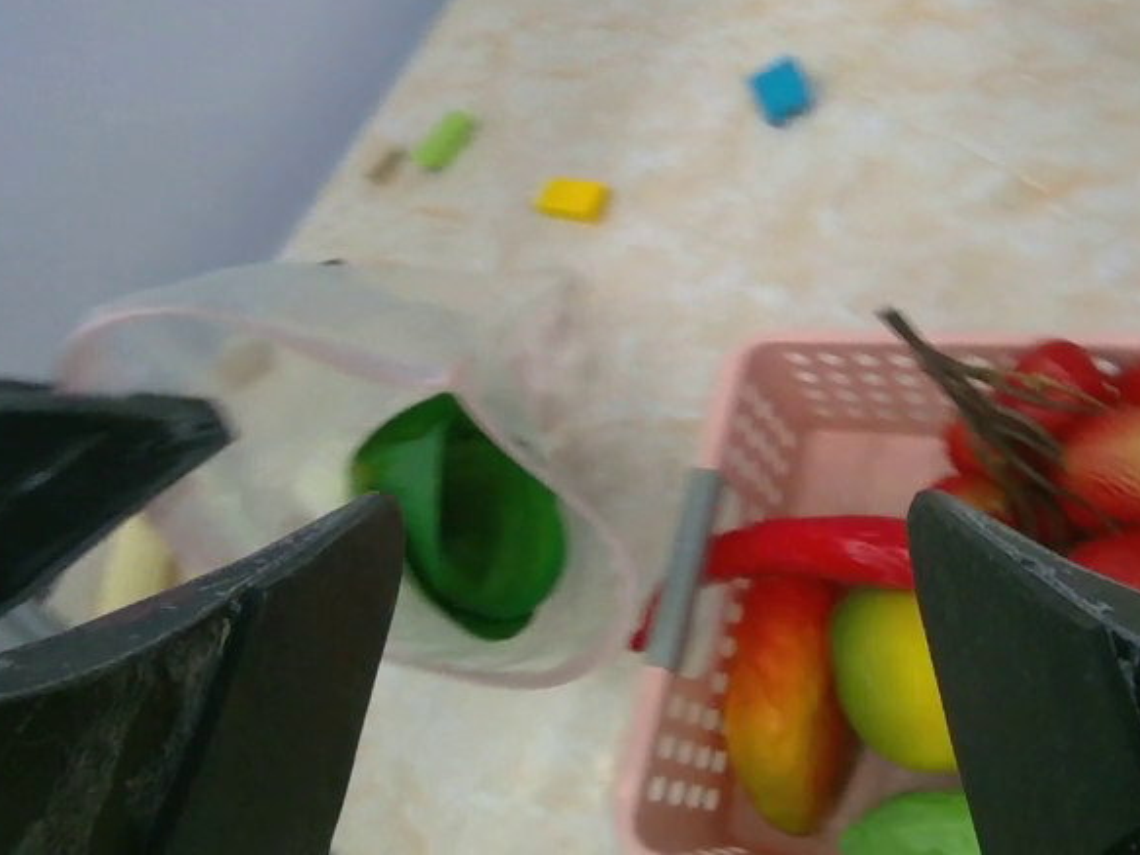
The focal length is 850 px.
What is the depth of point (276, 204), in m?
0.745
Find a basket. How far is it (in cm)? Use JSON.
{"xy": [830, 413], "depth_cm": 40.3}
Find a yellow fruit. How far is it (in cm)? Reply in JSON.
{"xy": [880, 650], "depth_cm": 29.6}
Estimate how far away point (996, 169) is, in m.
0.457
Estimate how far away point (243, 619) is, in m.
0.092
